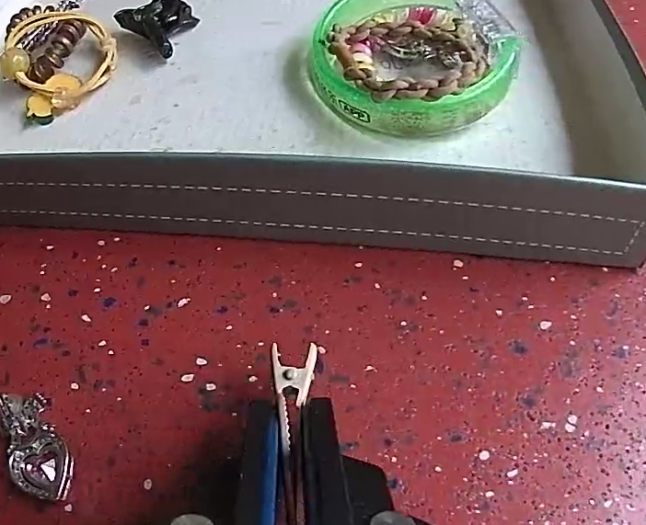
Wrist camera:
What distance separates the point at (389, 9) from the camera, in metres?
The point at (389, 9) is at a depth of 0.209 metres.
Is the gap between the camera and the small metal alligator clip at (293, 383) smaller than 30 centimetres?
Yep
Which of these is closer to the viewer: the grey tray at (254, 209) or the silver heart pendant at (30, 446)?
When the grey tray at (254, 209) and the silver heart pendant at (30, 446) are compared by distance to the camera, the closer is the silver heart pendant.
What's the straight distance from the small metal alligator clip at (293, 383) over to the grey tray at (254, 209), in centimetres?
Measured point to point, the small metal alligator clip at (293, 383) and the grey tray at (254, 209) are 5.1 centimetres apart.
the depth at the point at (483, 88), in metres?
The point at (483, 88) sits 0.171 metres from the camera.
